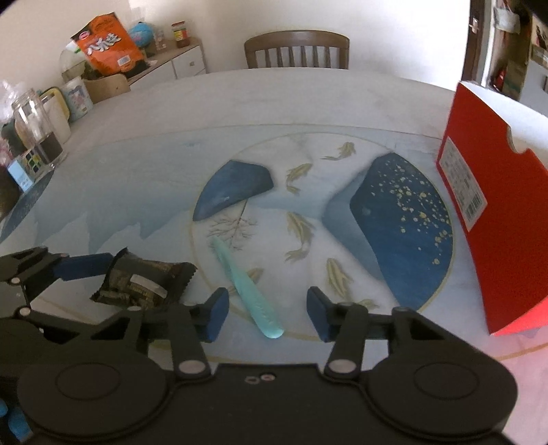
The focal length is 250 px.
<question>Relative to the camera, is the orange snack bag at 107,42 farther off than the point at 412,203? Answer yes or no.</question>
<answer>yes</answer>
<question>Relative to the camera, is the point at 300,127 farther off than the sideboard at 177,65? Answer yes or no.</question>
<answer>no</answer>
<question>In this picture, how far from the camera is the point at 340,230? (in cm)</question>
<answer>20.5</answer>
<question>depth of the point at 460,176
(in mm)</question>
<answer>192</answer>
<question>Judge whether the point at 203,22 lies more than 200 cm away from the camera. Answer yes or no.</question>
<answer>no</answer>
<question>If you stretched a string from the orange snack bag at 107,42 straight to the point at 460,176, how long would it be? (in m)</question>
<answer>0.909</answer>
